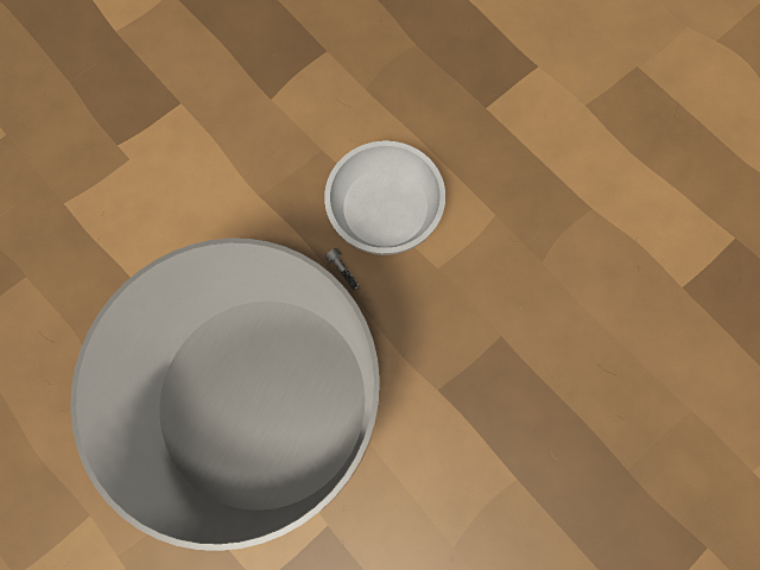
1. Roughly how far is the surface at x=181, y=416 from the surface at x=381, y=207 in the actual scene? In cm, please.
19.7
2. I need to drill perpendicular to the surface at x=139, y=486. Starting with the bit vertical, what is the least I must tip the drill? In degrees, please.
86
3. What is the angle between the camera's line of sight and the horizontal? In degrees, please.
75
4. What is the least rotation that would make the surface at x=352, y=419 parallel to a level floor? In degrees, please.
0
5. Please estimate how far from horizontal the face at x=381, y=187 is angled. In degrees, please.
0
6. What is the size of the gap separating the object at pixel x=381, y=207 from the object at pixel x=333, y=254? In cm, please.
0.8
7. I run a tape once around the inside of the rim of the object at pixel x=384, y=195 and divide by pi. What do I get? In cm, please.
7.5
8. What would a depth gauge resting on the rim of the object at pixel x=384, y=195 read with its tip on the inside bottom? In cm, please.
1.9
